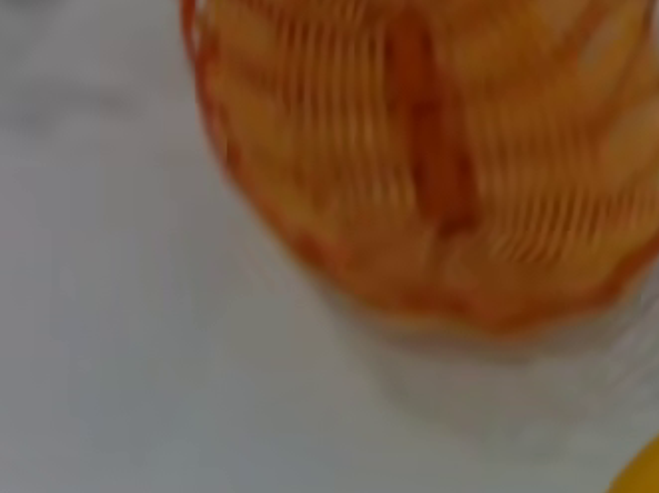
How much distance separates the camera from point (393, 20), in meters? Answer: about 0.348m
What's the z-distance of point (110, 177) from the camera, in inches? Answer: about 13.1in
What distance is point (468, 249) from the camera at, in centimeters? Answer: about 30.4cm
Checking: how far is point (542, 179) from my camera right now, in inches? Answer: about 12.3in
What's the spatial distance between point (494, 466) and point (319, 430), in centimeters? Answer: about 4.3cm
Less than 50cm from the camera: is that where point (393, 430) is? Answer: yes
